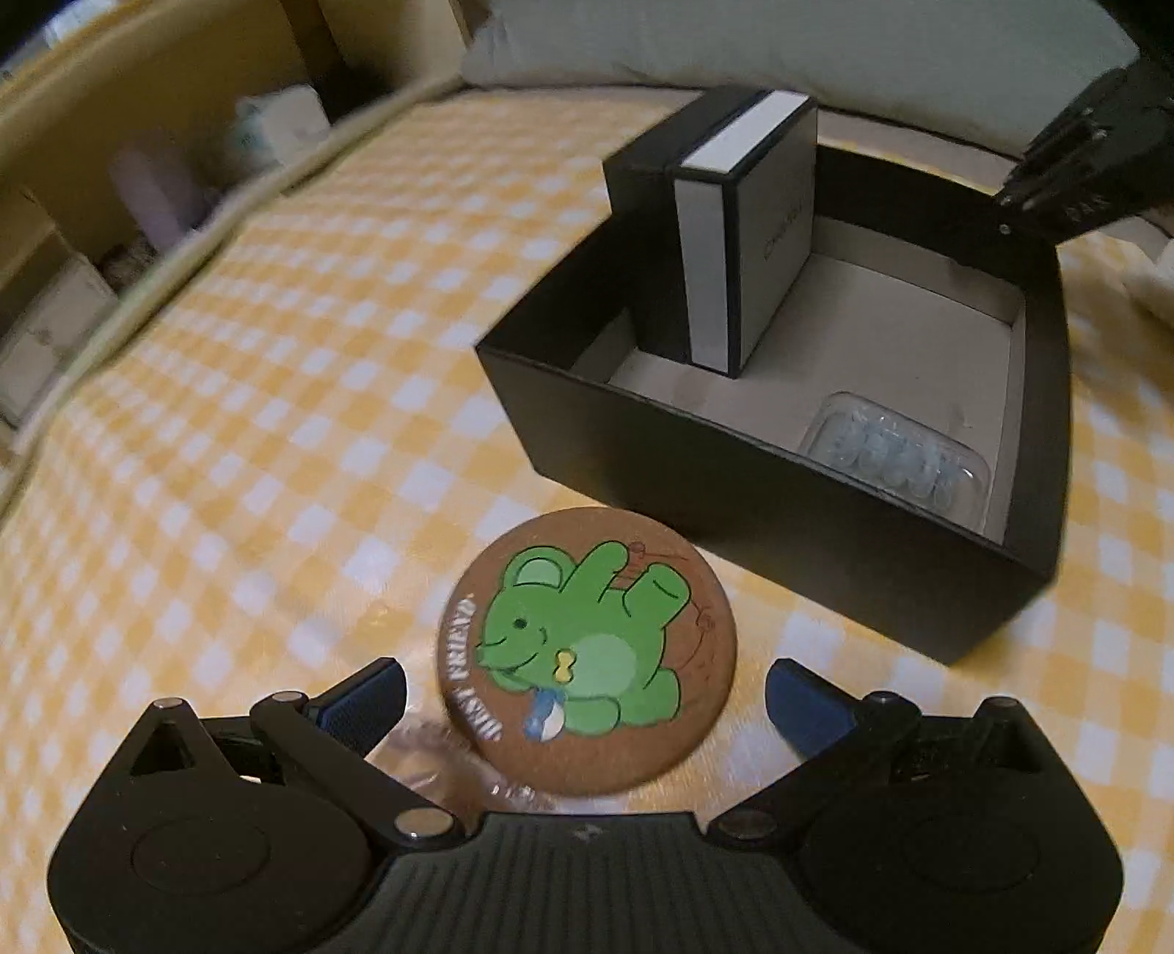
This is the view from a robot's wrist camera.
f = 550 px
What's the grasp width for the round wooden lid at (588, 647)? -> Edge to edge, the round wooden lid at (588, 647) spans 4 inches.
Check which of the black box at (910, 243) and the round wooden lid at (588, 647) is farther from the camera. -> Looking at the black box at (910, 243) and the round wooden lid at (588, 647), the one further back is the black box.
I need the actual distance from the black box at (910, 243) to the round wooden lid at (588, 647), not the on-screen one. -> Straight-line distance, the black box at (910, 243) to the round wooden lid at (588, 647): 9 inches.
